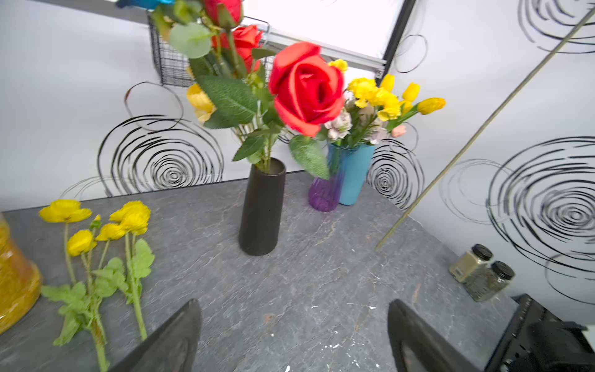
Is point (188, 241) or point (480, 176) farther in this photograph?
point (480, 176)

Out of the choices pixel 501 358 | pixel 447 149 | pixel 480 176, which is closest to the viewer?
pixel 501 358

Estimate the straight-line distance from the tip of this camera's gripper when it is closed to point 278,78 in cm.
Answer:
13.9

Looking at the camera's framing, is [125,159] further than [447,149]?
No

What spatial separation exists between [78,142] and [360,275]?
740 millimetres

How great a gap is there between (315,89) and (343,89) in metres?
0.02

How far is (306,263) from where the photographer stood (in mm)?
516

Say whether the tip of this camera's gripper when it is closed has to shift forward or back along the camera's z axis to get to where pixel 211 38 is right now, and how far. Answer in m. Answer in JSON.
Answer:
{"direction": "forward", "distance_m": 0.123}

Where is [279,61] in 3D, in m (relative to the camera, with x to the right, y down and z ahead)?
(-0.011, -0.084, 0.147)

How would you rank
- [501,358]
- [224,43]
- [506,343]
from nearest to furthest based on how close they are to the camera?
[224,43] < [501,358] < [506,343]

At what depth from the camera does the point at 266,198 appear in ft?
1.37

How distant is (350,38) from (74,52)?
72.8 centimetres

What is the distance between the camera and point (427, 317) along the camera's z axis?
1.551 feet

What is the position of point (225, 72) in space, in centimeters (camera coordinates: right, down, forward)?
(-8.4, -12.9, 24.9)

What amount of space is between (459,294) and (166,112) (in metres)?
0.89

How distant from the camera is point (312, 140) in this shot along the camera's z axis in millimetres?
230

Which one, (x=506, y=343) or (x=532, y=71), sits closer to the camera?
(x=506, y=343)

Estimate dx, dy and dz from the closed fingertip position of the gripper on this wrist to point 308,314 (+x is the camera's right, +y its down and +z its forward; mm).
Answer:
(25, 189, 325)

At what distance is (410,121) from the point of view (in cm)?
79.6

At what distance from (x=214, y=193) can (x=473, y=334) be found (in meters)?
0.74

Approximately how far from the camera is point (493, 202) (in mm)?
629

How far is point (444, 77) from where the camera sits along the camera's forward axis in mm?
688

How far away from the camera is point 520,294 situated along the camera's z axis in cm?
60.6

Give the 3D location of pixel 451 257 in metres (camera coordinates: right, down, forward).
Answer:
(0.495, 0.204, 0.657)

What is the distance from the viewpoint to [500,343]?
461 mm

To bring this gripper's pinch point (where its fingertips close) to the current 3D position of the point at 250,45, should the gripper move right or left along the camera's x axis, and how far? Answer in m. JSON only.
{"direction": "left", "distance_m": 0.057}

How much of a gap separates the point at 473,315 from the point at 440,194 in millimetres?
371
